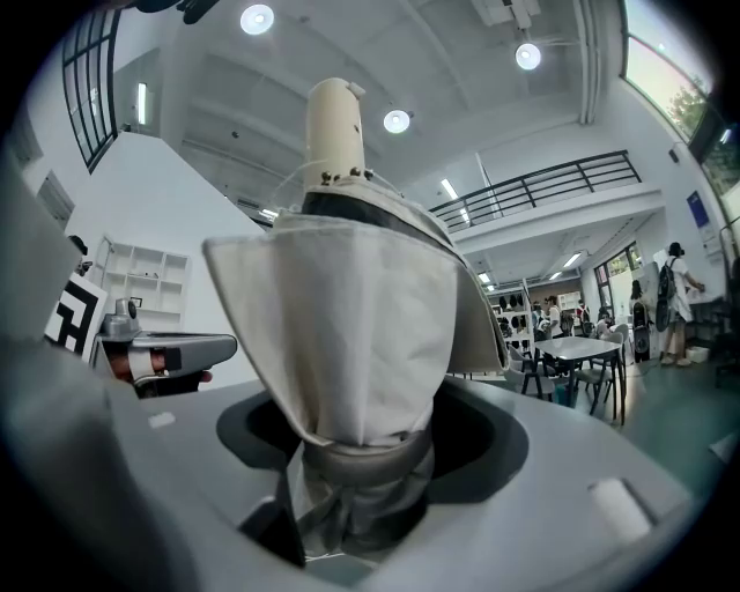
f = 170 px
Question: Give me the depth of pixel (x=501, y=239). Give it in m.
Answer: 2.58

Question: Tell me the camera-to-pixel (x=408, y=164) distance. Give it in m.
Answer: 3.94

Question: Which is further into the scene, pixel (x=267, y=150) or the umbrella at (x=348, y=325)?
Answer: pixel (x=267, y=150)

